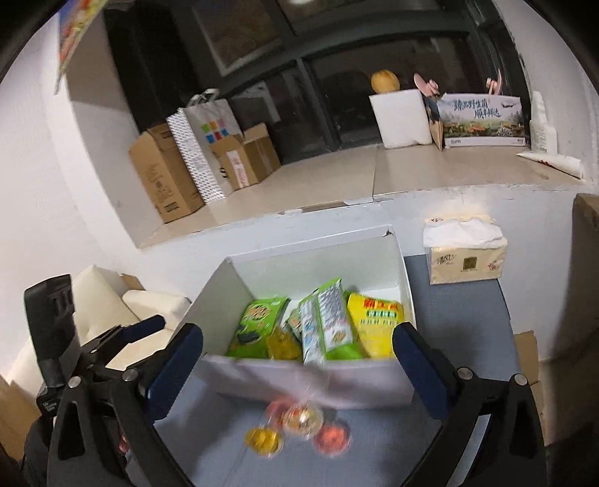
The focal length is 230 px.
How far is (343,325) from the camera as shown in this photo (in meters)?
0.26

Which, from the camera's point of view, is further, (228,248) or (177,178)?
(177,178)

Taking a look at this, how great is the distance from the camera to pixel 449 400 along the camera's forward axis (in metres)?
0.06

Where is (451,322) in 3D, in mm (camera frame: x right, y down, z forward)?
(217, 89, 259)

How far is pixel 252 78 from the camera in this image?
71.8 centimetres

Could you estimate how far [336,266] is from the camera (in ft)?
1.15

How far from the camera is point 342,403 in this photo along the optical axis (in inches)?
8.51

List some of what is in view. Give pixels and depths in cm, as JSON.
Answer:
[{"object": "grey table", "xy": [461, 311], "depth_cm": 26.4}]

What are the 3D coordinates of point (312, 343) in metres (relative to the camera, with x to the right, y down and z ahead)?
(0.020, 0.100, 0.260)

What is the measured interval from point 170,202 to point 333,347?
2.814 feet

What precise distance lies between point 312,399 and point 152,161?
920mm

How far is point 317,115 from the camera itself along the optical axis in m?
0.77

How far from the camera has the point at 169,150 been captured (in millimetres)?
697

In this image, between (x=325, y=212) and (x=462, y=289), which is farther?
(x=325, y=212)

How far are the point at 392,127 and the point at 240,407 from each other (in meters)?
0.77

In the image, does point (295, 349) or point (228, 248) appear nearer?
point (295, 349)

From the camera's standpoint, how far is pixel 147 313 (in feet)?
3.15

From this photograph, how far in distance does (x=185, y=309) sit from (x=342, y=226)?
2.360 feet
